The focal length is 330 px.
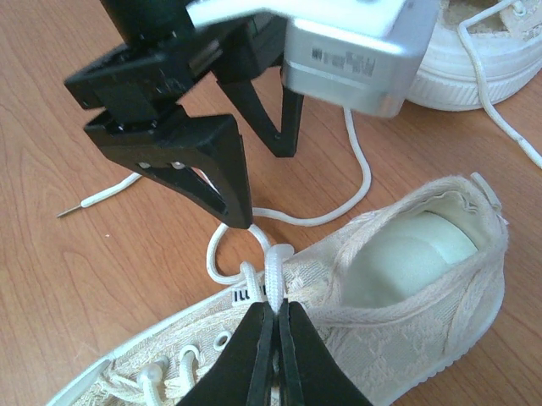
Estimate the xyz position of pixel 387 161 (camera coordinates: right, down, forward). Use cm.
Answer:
(8.3, -3.0, 23.8)

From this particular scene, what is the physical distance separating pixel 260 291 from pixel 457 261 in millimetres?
86

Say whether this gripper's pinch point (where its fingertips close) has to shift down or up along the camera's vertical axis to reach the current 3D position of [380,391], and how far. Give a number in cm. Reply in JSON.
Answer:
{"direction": "down", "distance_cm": 3.5}

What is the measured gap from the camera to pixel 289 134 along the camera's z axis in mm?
211

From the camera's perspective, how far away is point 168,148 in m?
0.124

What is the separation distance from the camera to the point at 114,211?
0.234 m

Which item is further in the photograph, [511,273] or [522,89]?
[522,89]

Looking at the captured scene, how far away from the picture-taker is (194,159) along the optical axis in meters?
0.125

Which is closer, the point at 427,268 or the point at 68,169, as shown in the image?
the point at 427,268

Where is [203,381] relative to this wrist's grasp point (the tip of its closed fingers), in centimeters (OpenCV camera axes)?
(-1.3, -0.3, -3.9)

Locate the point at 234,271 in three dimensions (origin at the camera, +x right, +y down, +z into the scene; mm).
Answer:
(-23, 43, 207)

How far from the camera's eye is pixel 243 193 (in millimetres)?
156

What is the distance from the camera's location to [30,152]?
26.5 centimetres

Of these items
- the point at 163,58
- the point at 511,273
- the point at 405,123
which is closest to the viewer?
the point at 163,58

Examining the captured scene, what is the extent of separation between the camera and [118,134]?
0.132 metres

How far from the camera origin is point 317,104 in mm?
269

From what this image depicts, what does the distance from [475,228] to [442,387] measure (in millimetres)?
93

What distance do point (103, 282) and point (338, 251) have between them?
0.154 m

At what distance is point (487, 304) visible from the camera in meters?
0.128

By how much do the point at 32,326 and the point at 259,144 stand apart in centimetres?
18.9

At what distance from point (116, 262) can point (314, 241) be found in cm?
12.9

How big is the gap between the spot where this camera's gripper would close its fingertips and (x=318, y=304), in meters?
0.036

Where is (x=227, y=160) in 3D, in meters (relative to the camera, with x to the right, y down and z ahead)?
(-0.017, -0.017, 0.132)

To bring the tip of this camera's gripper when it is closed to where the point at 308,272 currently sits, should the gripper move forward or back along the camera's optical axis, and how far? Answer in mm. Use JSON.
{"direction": "forward", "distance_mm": 41}

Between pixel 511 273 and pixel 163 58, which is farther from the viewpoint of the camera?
pixel 511 273

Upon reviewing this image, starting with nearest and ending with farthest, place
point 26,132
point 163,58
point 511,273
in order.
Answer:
point 163,58
point 511,273
point 26,132
